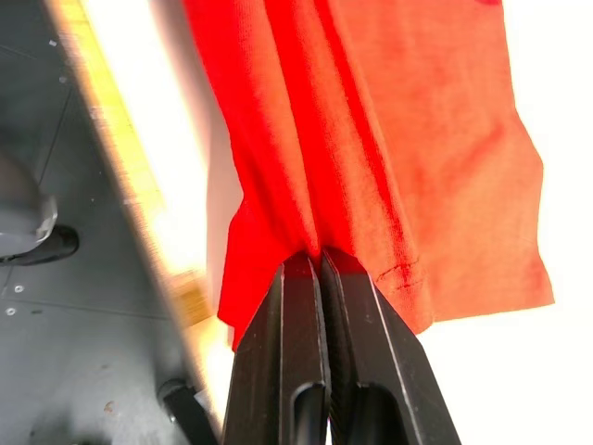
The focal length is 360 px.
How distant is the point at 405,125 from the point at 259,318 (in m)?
0.130

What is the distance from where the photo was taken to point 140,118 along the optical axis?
12.2 centimetres

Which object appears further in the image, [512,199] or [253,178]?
[512,199]

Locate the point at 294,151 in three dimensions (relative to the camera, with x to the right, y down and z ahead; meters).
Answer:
(-0.001, -0.019, 0.099)

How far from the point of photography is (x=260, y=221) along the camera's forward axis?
0.107 metres

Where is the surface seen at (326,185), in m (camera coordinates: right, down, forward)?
(0.008, -0.010, 0.104)

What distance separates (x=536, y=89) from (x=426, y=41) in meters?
0.088

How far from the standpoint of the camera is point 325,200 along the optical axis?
10.4 centimetres

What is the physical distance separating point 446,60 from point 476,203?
75mm

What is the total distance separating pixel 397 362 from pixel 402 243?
5.9 centimetres

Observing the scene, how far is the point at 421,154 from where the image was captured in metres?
0.168

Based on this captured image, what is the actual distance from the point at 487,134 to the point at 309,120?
12.6 centimetres

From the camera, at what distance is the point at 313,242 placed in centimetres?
9.4

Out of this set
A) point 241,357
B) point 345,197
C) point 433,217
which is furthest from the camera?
point 433,217

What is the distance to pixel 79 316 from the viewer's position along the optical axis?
0.680m

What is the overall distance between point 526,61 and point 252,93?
19.9 cm

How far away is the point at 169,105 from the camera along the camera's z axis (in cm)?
12.0

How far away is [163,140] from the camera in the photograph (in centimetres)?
12.1

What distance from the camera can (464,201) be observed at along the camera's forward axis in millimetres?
169

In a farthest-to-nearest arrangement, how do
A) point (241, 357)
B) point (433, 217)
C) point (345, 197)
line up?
point (433, 217) → point (345, 197) → point (241, 357)

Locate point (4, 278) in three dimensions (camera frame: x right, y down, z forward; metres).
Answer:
(-0.525, 0.104, 0.639)

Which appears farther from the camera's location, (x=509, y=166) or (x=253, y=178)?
(x=509, y=166)

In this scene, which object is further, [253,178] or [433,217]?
[433,217]
